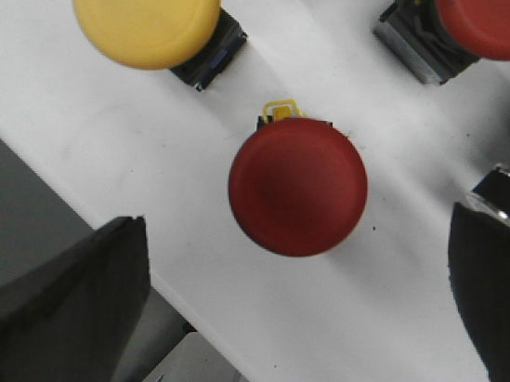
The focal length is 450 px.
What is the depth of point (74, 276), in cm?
7.4
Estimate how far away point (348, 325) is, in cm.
20.2
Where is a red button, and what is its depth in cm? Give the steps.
Pixel: (298, 180)
Endpoints: (228, 187), (366, 187)
Apparent size = 366 − 228 = 138 px
Physical size ≈ 3.8 cm
Distance from the camera = focal length × physical size ÷ apparent size = 450 × 3.8 ÷ 138 = 12.4 cm
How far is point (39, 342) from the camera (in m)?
0.064
